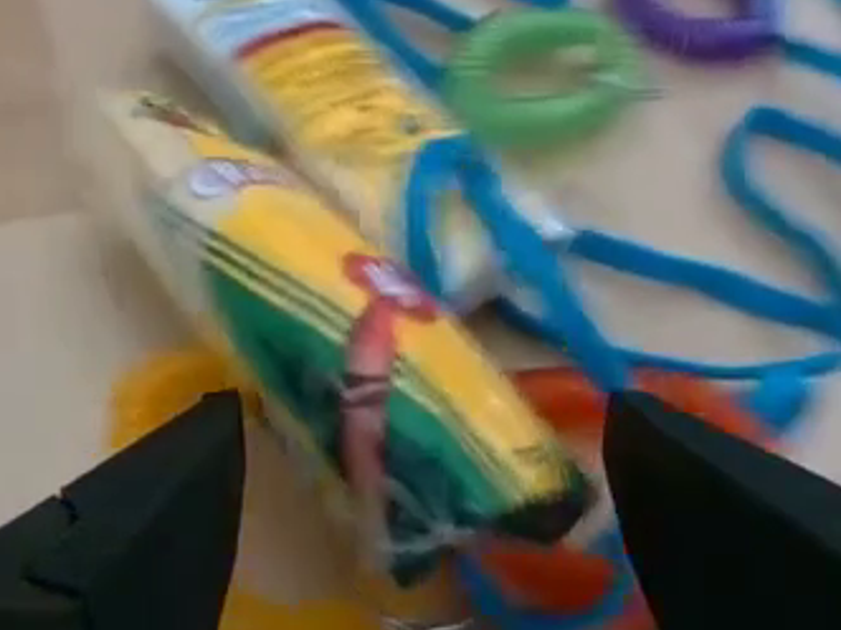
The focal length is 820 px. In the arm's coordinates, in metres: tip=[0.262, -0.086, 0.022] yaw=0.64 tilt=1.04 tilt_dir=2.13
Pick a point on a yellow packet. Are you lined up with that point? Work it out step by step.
Yellow packet: at (353, 395)
Where the gripper would land if it went straight down: (422, 423)
Error right in the image ≈ -0.011 m
Error up in the image ≈ -0.001 m
Image right, in the arm's axes = (cos(yaw), sin(yaw)) = (cos(0.64), sin(0.64)) = (0.802, 0.597)
Image up, in the arm's axes = (-sin(yaw), cos(yaw)) = (-0.597, 0.802)
Move = error right × image right + error up × image up = -0.011 × (0.802, 0.597) + (-0.001) × (-0.597, 0.802) = (-0.008, -0.007) m
New position = tip + move = (0.262, -0.086) + (-0.008, -0.007) = (0.254, -0.093) m
Distance to move = √((-0.008)² + (-0.007)²) = 0.011 m
Lined up (within 0.02 m)? 0.011 < 0.02, so yes
